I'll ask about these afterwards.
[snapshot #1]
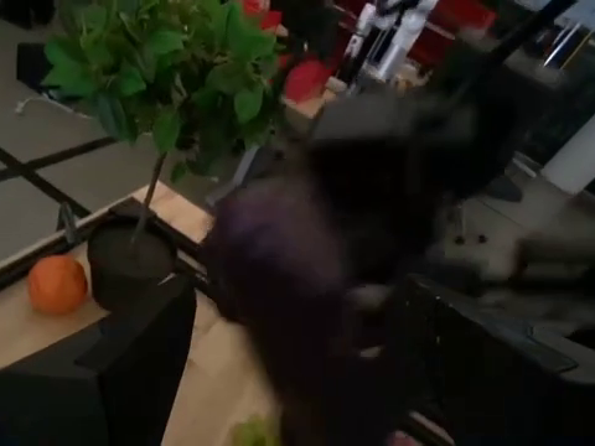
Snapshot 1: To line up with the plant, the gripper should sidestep left.
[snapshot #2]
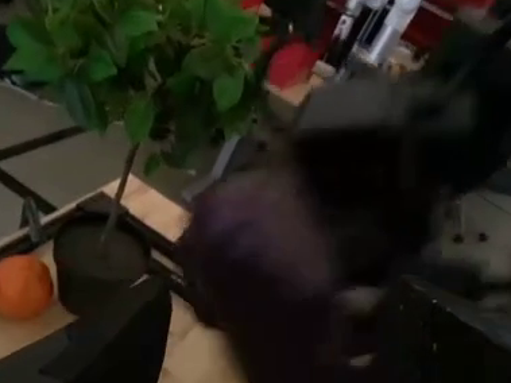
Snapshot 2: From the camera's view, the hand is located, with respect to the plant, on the right.
